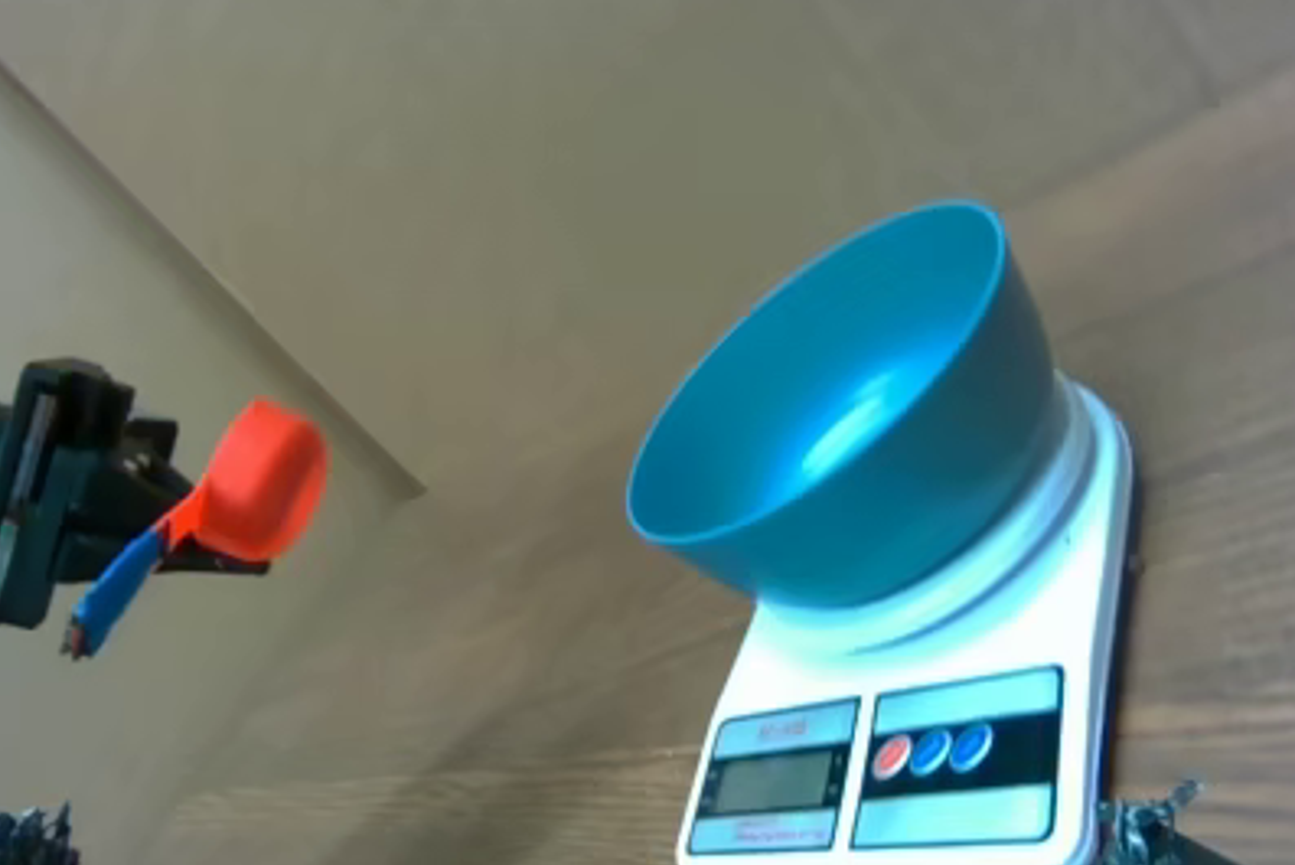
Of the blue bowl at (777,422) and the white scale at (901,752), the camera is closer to the white scale.
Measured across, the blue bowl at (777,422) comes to 136 mm.
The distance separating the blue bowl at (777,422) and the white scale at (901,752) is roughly 167 mm.
